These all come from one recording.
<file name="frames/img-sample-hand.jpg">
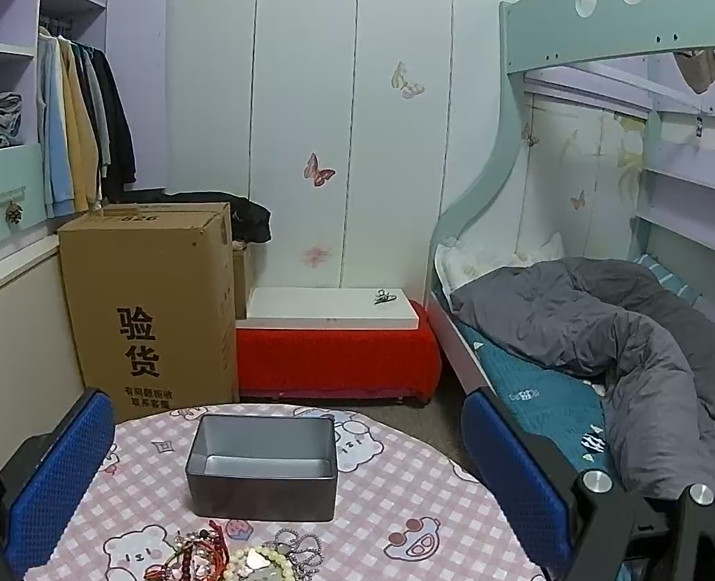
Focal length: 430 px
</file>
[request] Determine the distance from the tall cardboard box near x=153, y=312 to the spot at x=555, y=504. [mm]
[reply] 1133
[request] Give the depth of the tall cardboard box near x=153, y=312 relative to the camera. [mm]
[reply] 1048
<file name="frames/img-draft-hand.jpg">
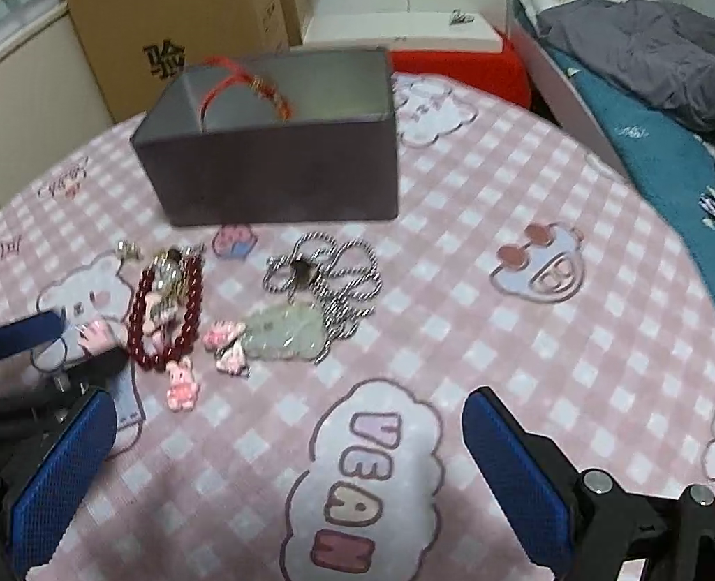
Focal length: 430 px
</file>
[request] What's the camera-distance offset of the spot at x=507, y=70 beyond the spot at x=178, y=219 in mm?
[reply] 926
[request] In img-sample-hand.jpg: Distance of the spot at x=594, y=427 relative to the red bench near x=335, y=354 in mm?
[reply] 926
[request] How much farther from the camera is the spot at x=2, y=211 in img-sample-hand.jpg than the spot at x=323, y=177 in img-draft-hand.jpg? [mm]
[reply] 590
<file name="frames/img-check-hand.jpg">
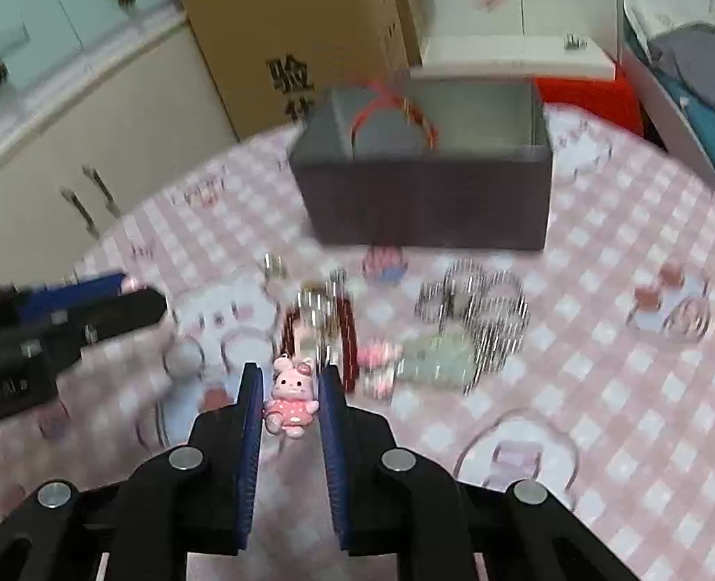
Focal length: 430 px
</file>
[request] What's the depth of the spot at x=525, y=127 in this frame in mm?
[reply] 264
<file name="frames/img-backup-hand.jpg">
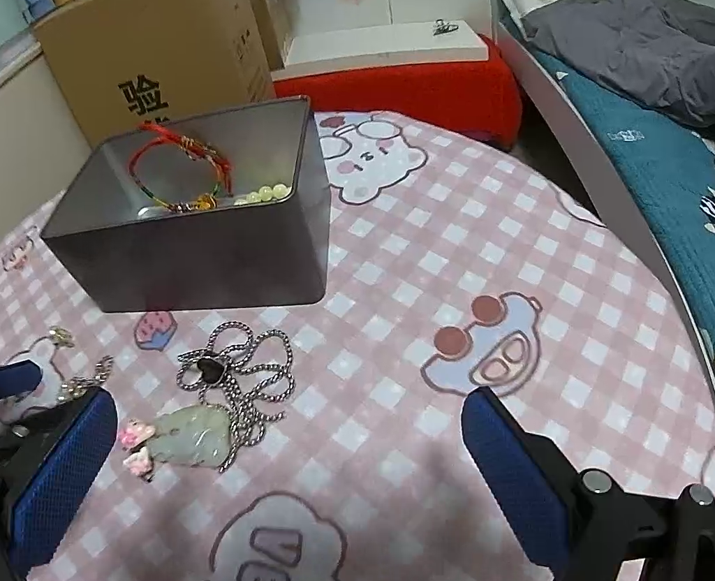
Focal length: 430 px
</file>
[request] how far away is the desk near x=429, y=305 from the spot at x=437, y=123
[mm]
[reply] 1220
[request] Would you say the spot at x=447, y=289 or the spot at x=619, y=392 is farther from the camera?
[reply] spot at x=447, y=289
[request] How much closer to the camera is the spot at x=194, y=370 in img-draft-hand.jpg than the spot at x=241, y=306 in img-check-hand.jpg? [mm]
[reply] 62
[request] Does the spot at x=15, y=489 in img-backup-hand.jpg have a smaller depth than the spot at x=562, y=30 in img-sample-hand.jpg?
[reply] yes
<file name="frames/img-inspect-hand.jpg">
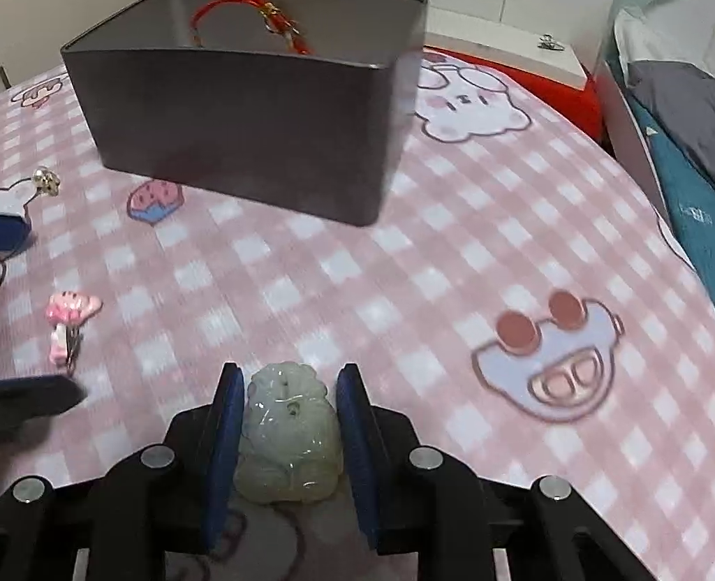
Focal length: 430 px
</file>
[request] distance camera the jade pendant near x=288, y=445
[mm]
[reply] 112
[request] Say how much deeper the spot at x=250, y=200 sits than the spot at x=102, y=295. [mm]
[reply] 33
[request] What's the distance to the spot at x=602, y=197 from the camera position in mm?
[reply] 192
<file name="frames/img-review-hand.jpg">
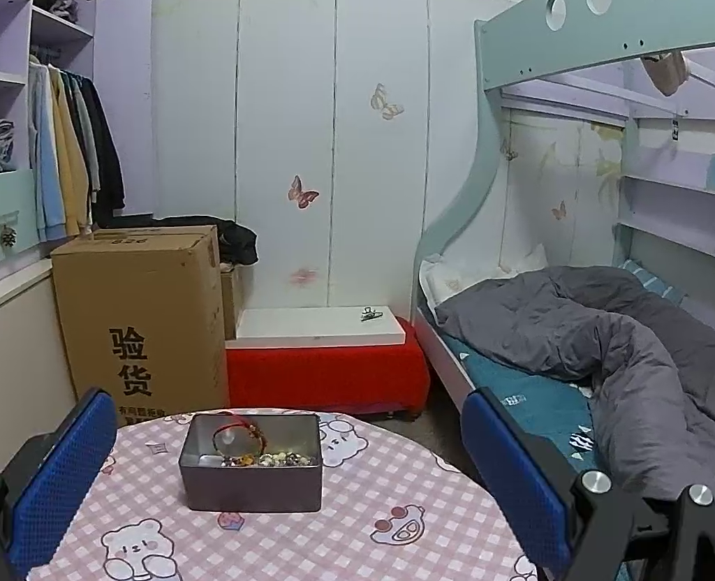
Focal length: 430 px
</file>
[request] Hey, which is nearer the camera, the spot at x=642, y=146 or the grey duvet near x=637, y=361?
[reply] grey duvet near x=637, y=361
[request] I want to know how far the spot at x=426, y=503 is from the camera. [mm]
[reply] 432
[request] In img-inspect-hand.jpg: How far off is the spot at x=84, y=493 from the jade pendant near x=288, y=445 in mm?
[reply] 58
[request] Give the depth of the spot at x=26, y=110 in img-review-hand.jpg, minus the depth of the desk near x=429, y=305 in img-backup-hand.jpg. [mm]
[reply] 708
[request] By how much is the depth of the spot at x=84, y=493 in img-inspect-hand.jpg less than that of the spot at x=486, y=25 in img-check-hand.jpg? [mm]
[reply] 1237
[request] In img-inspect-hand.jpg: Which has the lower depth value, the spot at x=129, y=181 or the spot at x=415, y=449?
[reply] spot at x=415, y=449
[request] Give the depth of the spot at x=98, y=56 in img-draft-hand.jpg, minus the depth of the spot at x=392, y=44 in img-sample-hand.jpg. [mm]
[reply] -714
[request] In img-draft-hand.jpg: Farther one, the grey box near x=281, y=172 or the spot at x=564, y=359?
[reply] grey box near x=281, y=172
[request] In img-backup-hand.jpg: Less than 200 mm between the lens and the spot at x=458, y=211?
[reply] no
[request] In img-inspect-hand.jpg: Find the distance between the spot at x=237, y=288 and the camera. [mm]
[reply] 147
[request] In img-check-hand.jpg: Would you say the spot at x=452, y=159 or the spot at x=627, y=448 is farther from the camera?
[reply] spot at x=452, y=159
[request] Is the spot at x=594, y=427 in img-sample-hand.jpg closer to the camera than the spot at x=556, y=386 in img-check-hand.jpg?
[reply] no
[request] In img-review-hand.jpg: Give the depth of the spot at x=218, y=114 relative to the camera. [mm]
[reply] 1554
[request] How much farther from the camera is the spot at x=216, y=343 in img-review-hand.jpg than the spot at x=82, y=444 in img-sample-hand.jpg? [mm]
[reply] 1148
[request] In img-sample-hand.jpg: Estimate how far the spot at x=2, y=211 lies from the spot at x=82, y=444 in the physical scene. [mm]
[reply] 1125
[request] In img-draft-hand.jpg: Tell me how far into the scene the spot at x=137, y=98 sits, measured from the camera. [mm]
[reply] 902
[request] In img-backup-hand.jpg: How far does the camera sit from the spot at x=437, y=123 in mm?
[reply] 1286
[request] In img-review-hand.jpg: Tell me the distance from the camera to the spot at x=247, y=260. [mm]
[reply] 1591
